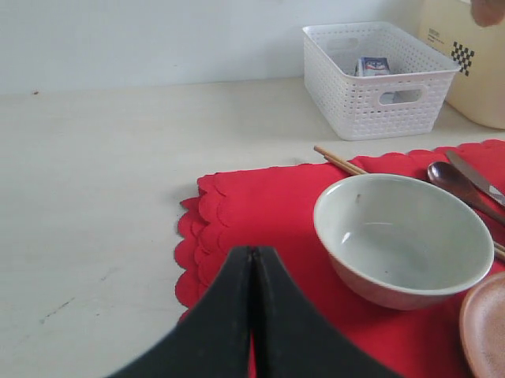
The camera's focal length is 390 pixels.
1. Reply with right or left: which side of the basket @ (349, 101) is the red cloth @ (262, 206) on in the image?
left
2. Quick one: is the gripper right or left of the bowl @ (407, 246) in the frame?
left
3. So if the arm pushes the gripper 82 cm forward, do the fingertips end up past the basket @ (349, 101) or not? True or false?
true
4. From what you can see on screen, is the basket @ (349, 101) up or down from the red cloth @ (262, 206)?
up
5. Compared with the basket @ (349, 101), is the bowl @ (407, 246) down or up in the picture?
down
